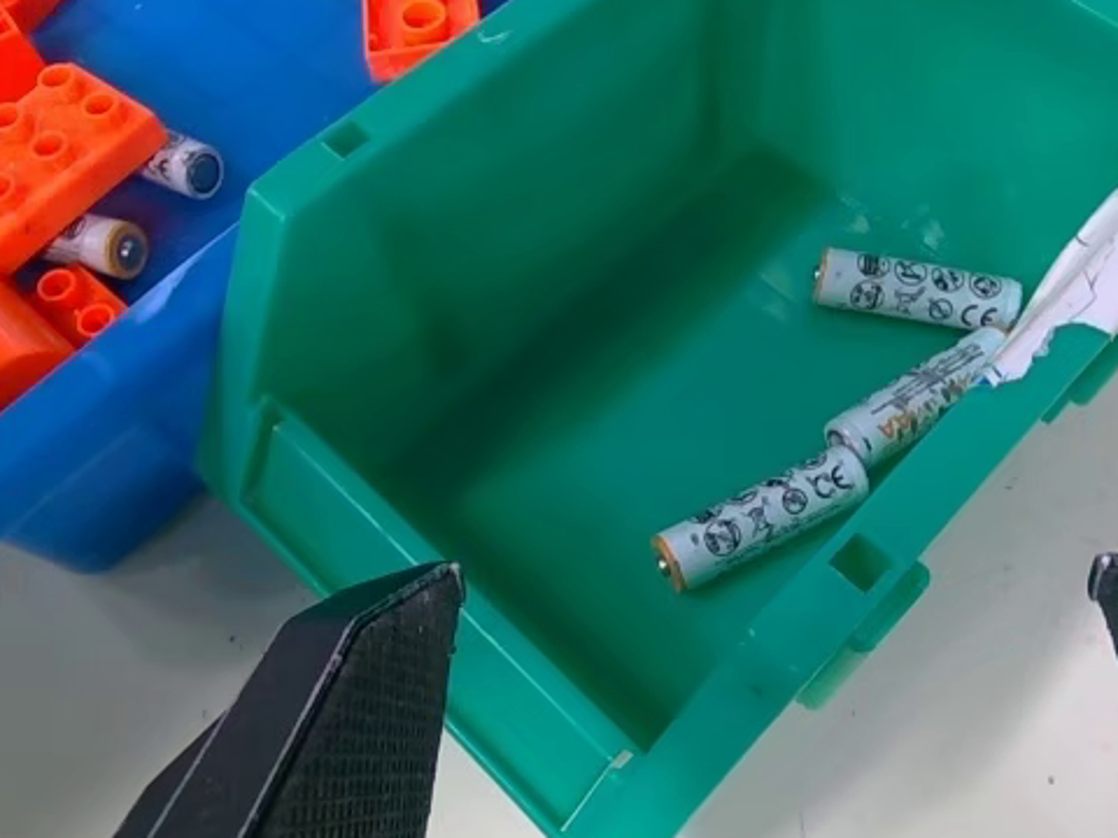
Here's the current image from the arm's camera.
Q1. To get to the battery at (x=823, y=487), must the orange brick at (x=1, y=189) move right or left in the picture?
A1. right

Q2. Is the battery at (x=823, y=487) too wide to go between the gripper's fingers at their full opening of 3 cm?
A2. no

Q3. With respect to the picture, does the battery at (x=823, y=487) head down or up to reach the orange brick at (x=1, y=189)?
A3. up

